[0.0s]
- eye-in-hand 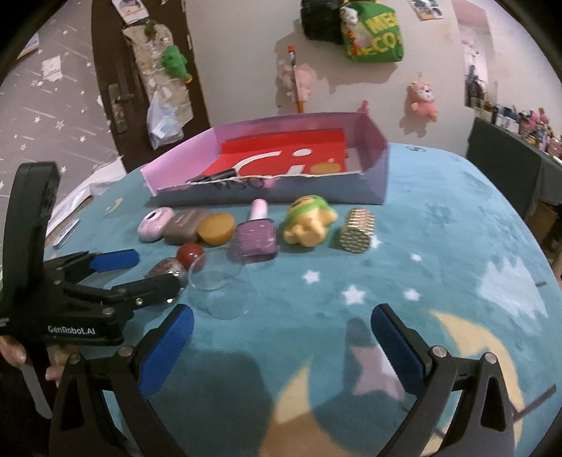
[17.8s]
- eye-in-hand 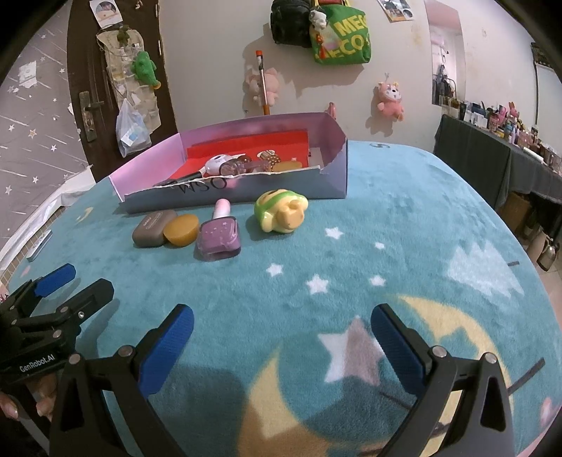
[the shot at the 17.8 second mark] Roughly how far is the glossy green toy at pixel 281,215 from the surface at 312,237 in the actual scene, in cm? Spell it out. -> Three centimetres.
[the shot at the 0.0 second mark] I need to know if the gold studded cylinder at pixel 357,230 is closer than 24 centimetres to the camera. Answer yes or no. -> Yes.
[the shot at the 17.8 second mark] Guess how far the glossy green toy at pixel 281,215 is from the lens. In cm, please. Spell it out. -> Seventeen centimetres.
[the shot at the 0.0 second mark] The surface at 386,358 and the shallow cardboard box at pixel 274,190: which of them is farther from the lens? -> The shallow cardboard box at pixel 274,190.
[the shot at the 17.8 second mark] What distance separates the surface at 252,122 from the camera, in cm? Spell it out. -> Thirty-seven centimetres.
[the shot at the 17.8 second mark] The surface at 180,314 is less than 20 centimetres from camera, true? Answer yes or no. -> Yes.
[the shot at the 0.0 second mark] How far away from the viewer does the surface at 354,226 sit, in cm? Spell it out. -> Fifteen centimetres.
